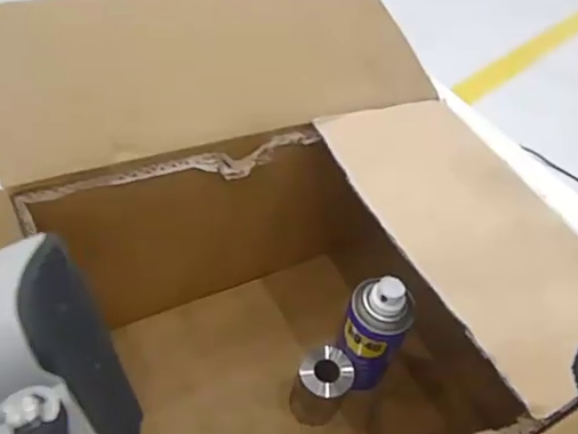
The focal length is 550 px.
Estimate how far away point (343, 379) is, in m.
0.369
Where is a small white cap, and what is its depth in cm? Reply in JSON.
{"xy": [387, 294], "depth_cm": 34.4}
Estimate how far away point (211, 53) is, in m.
0.357
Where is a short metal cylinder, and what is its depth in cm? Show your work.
Position in the image: (327, 374)
Edge pixels: (297, 420), (342, 350)
Span in pixels = √((342 − 297)² + (420 − 350)²) = 83 px
Physical span ≈ 6.1 cm
Distance from the camera = focal length × physical span / span in pixels = 550 × 6.1 / 83 = 40.4 cm
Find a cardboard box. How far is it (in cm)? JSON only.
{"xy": [230, 151], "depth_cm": 34.2}
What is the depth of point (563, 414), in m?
0.272
